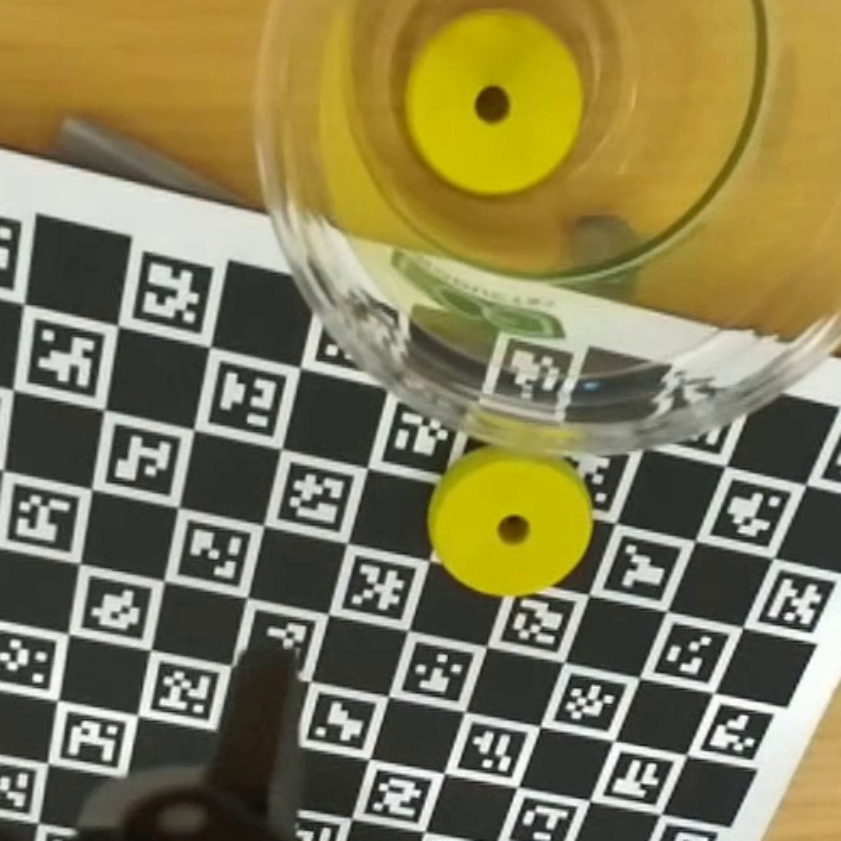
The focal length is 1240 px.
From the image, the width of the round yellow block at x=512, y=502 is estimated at 3.7 centimeters.
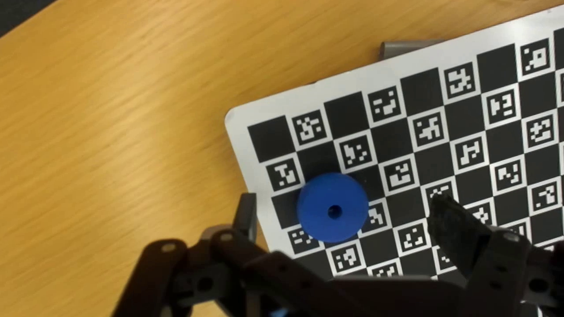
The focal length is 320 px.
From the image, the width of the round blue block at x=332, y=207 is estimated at 3.7 centimeters.
